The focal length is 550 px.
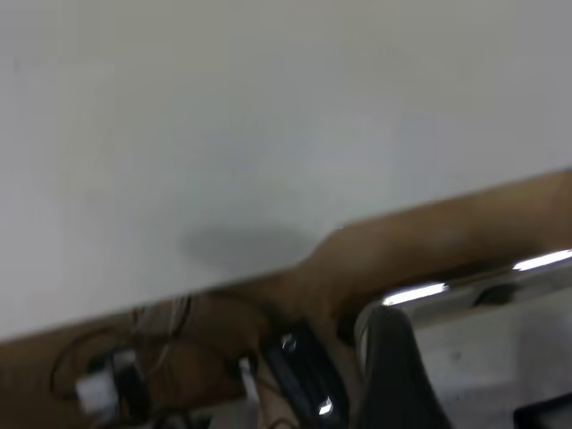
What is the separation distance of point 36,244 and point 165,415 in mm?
1065

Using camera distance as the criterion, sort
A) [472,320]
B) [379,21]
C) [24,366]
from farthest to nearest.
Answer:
[24,366], [472,320], [379,21]

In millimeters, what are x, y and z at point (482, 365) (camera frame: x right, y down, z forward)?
(361, 274, 1049)

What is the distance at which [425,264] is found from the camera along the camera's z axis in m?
1.425

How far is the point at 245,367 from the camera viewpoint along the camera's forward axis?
1406 millimetres

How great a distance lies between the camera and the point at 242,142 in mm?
483

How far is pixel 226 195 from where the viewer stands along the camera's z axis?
484 mm

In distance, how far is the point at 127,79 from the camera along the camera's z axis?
1.577ft

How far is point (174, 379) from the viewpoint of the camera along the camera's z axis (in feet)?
4.675

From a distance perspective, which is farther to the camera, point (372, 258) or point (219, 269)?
point (372, 258)

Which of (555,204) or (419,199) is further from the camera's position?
(555,204)

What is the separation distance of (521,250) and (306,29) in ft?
3.729

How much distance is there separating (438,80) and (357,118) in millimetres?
77

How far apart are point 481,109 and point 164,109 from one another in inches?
10.95

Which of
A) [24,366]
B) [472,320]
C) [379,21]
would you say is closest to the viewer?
[379,21]

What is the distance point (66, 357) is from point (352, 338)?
736 mm

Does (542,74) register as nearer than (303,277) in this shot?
Yes

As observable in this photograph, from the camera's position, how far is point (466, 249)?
142.5 cm

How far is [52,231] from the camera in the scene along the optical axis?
1.584 feet

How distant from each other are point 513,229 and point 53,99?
1.231m

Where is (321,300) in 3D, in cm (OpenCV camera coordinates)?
(7.6, 20.8, 142.5)

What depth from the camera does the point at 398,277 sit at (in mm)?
1425

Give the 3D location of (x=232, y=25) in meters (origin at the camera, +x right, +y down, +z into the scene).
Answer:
(-0.052, -0.171, 0.480)
